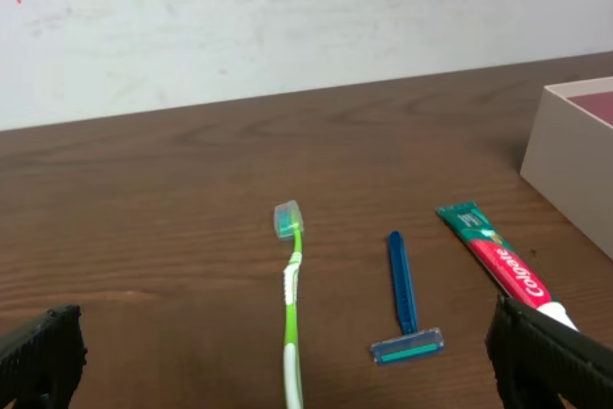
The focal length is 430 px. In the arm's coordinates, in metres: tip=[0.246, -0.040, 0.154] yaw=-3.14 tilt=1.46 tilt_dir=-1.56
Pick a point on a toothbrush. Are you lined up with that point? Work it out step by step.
Toothbrush: at (288, 212)
Spot straight below the gripper: below the image
Offset right in the image ≈ 0.000 m
Offset up in the image ≈ 0.235 m
Image right, in the arm's axes = (cos(yaw), sin(yaw)) = (cos(-3.14), sin(-3.14)) = (-1.000, -0.002)
Image up, in the arm's axes = (-sin(yaw), cos(yaw)) = (0.002, -1.000)
Move = offset right · image right + offset up · image up = 0.000 · (-1.000, -0.002) + 0.235 · (0.002, -1.000) = (0.000, -0.235) m
New position = tip + move = (0.246, -0.040) + (0.000, -0.235) = (0.246, -0.275) m
Distance to move = √(0.000² + (-0.235)²) = 0.235 m
Lined up (within 0.02 m)? 0.235 ≥ 0.02, so no
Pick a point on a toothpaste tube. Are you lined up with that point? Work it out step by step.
Toothpaste tube: at (462, 216)
Spot straight below the gripper: below the image
Offset right in the image ≈ 0.144 m
Offset up in the image ≈ 0.217 m
Image right, in the arm's axes = (cos(yaw), sin(yaw)) = (cos(-3.14), sin(-3.14)) = (-1.000, -0.002)
Image up, in the arm's axes = (-sin(yaw), cos(yaw)) = (0.002, -1.000)
Move = offset right · image right + offset up · image up = 0.144 · (-1.000, -0.002) + 0.217 · (0.002, -1.000) = (-0.144, -0.217) m
New position = tip + move = (0.246, -0.040) + (-0.144, -0.217) = (0.102, -0.257) m
Distance to move = √((-0.144)² + (-0.217)²) = 0.260 m
Lined up (within 0.02 m)? 0.260 ≥ 0.02, so no
